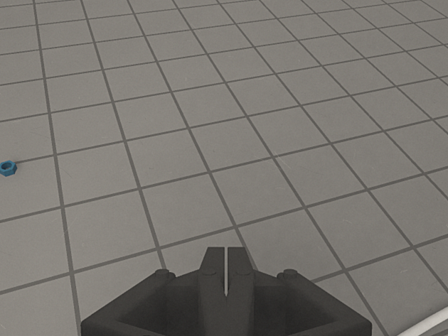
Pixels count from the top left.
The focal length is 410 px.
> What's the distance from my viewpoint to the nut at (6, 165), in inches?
11.0 in.
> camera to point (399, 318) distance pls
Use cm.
22.1 cm.
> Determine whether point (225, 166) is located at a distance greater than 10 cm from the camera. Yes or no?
Yes.
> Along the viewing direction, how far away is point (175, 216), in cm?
26.0 cm.
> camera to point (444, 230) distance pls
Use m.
0.264 m.
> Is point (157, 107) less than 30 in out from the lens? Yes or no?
Yes.
